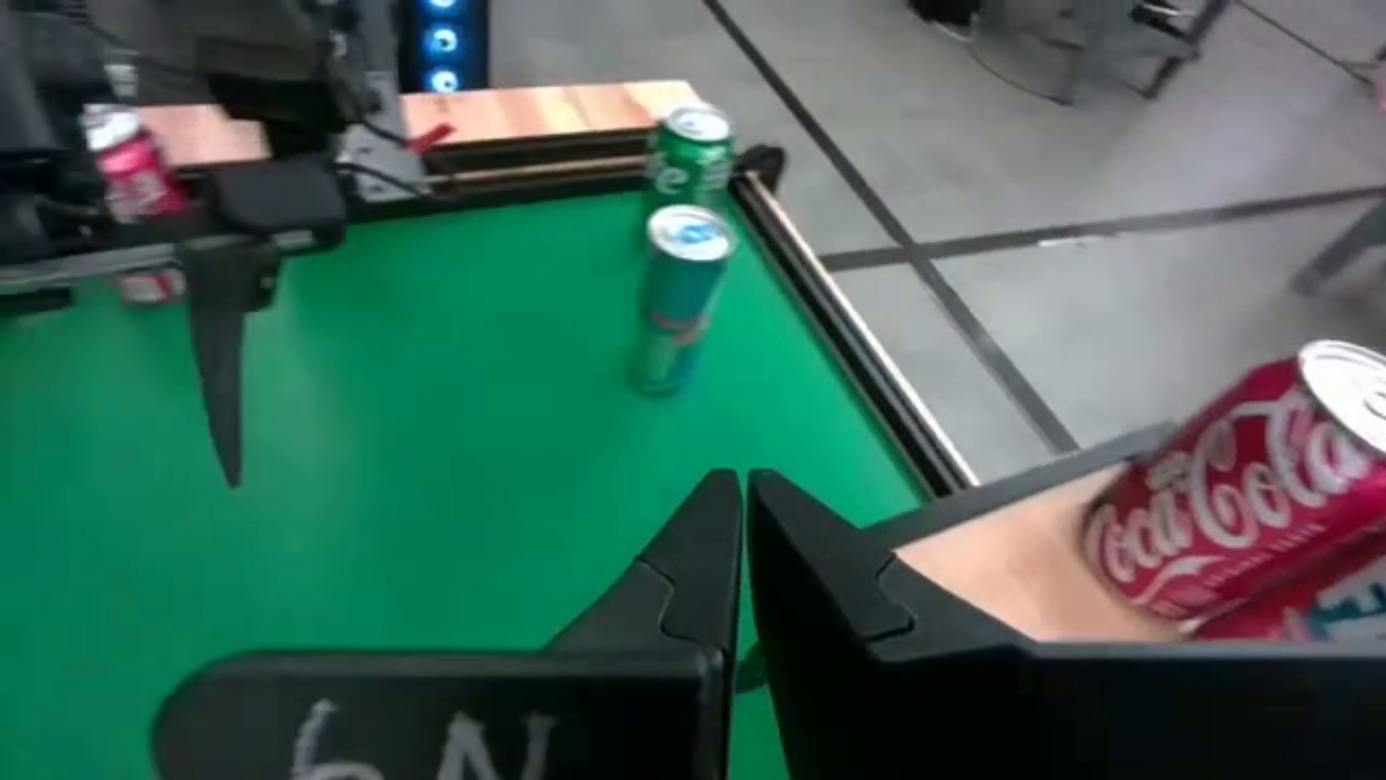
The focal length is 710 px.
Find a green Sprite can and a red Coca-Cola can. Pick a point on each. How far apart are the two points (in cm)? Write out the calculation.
Green Sprite can: at (689, 161), depth ~ 52.8 cm
Red Coca-Cola can: at (1259, 490), depth ~ 24.3 cm
Difference across the image ~ 28.5 cm
Depth difference = 52.8 - 24.3 = 28.5 cm
Total distance = sqrt(difference across the image**2 + depth difference**2) = sqrt(28.5**2 + 28.5**2) = 40.3 cm
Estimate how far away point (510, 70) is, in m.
2.25
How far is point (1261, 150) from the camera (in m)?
2.91
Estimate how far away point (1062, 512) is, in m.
0.33
